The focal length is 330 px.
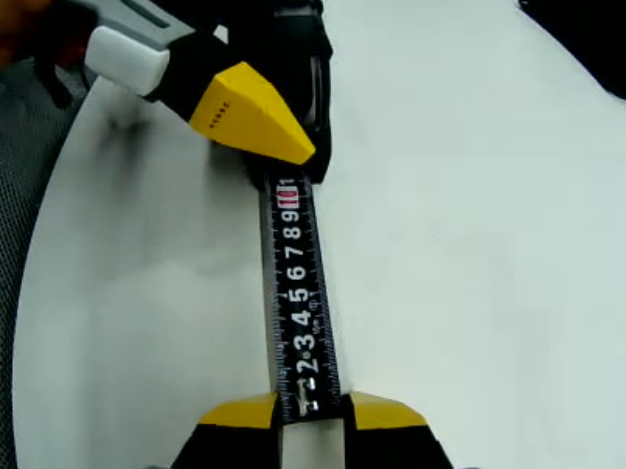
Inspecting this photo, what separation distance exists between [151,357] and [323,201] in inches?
4.54

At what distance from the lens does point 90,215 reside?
0.551 ft

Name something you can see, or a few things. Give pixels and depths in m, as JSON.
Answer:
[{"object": "blade", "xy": [299, 295], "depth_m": 0.130}]

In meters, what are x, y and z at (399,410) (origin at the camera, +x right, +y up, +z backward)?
(0.027, -0.053, -0.087)

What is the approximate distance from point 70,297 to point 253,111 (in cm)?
13.9

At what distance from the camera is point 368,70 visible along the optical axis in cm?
22.8

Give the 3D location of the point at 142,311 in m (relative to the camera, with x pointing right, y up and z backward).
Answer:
(-0.082, -0.037, -0.141)

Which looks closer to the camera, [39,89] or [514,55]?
[39,89]

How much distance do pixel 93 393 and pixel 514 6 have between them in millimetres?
652

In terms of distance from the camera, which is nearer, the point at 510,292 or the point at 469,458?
the point at 469,458

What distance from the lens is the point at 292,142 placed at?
0.126m

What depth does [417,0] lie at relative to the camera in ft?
1.023

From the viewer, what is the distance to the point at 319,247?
0.468ft

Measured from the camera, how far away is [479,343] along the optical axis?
0.438ft

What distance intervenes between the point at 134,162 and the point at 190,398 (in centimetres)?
14.8

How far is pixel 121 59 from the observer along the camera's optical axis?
0.096m

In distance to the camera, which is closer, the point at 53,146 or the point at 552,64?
the point at 53,146

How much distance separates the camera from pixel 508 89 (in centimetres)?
22.7
